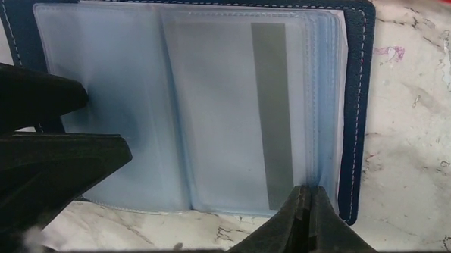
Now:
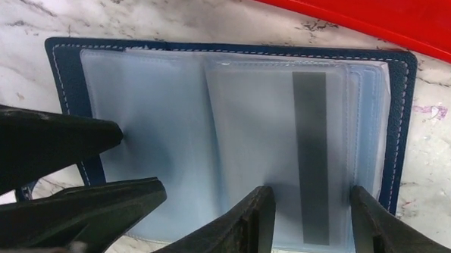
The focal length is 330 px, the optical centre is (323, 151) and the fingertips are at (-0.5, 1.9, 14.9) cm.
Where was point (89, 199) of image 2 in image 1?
[38, 144]
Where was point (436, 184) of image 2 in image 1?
[399, 133]
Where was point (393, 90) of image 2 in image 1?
[351, 39]
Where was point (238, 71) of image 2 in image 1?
[196, 22]
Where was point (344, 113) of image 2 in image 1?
[304, 66]
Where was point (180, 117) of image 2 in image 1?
[140, 75]
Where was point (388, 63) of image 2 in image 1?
[344, 11]
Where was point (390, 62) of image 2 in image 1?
[347, 10]
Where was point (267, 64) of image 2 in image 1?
[224, 13]
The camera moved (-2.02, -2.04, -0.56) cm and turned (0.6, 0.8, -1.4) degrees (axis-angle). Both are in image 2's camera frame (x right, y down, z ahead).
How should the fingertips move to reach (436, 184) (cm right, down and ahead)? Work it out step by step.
In image 1: (399, 133)
Lens distortion: small
Without the rotation = (399, 133) rotated by (-0.6, -0.8, 1.4) degrees = (395, 138)
Shift in y = 138 - 184 = -46 px
Pixels from centre = 138 - 151 = -13 px
Depth = (focal length * move down - pixels from centre * move ahead) / shift = (330 * (-2.04) - (-13) * (-0.56)) / (-46) = (-673.2 - 7.28) / (-46) = -680.48 / (-46) = 14.8 cm
Right of the camera = (x - centre x) * depth / focal length = (436 - 323) * 14.8 / 330 = 5.1 cm
Down from the camera = (y - centre y) * depth / focal length = (184 - 151) * 14.8 / 330 = 1.5 cm
From the fingertips = (right, down, depth) - fingertips = (5.1, 1.5, 14.8) - (-0.5, 1.9, 14.9) = (5.6, -0.4, -0.1) cm
Between the fingers? no
